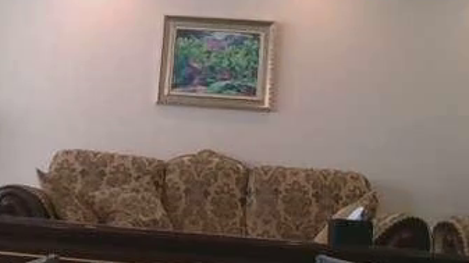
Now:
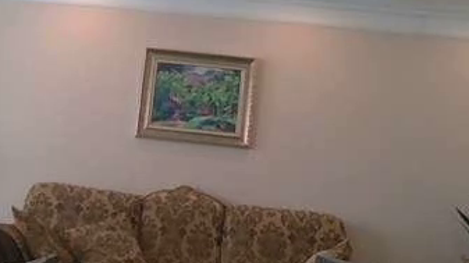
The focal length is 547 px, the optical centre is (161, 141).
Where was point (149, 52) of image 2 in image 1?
[167, 19]
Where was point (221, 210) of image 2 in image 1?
[245, 172]
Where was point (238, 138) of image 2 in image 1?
[259, 101]
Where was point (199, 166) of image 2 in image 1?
[221, 130]
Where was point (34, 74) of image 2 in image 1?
[54, 46]
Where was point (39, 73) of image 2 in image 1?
[59, 44]
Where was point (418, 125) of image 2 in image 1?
[442, 83]
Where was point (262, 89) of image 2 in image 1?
[282, 52]
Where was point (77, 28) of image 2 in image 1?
out of view
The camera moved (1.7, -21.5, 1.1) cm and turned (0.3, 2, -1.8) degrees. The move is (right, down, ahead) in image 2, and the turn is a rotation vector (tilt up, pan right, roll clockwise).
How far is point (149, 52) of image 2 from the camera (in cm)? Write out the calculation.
In image 1: (167, 19)
Lens distortion: small
With the camera's turn undone = (167, 19) rotated by (-0.3, -2, 1.8) degrees = (152, 22)
Parallax in y = 22 - 52 = -30 px
Pixels from centre = 22 - 141 = -119 px
Depth = (focal length * move down - pixels from centre * move ahead) / parallax = (547 * (-21.5) - (-119) * 1.1) / (-30) = (-11760.5 - (-130.9)) / (-30) = -11629.6 / (-30) = 387.7 cm
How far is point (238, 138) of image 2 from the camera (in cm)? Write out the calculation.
In image 1: (259, 101)
Lens distortion: small
With the camera's turn undone = (259, 101) rotated by (-0.3, -2, 1.8) degrees = (241, 107)
Parallax in y = 107 - 138 = -31 px
Pixels from centre = 107 - 141 = -34 px
Depth = (focal length * move down - pixels from centre * move ahead) / parallax = (547 * (-21.5) - (-34) * 1.1) / (-31) = (-11760.5 - (-37.4)) / (-31) = -11723.1 / (-31) = 378.2 cm
